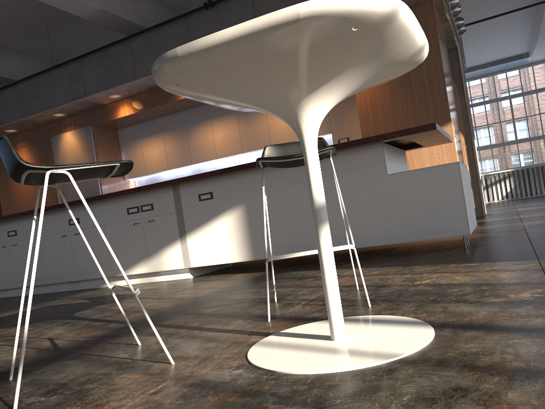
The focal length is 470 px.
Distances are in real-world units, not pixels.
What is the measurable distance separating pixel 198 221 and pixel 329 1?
3.53 metres

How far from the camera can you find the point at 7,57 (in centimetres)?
793

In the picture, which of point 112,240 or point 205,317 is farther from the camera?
point 112,240

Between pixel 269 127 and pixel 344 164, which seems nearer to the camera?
pixel 344 164

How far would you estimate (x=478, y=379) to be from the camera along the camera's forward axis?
108 centimetres

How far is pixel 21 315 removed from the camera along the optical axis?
1.75 metres

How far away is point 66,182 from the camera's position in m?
1.84

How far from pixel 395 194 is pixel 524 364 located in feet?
8.61

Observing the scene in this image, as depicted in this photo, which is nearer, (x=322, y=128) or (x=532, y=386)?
(x=532, y=386)

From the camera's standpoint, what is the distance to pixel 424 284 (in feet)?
7.82

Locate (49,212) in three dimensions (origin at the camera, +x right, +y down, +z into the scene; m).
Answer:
(-2.73, -0.03, 5.29)

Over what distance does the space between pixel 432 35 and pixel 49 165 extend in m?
5.06

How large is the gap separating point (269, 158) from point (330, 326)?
32.4 inches

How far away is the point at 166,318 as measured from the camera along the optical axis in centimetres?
255

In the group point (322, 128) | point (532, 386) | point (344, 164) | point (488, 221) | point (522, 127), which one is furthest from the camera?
point (522, 127)

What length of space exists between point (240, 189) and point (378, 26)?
3.12m

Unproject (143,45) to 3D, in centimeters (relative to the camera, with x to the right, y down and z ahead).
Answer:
(-211, -239, 665)

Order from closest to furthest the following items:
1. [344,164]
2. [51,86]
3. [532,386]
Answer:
1. [532,386]
2. [344,164]
3. [51,86]

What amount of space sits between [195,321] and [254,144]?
511cm

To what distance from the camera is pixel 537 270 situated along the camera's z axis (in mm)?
2294

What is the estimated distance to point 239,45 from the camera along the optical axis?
124 cm

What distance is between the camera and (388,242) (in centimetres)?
374

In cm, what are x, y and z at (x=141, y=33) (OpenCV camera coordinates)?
(-209, -252, 654)
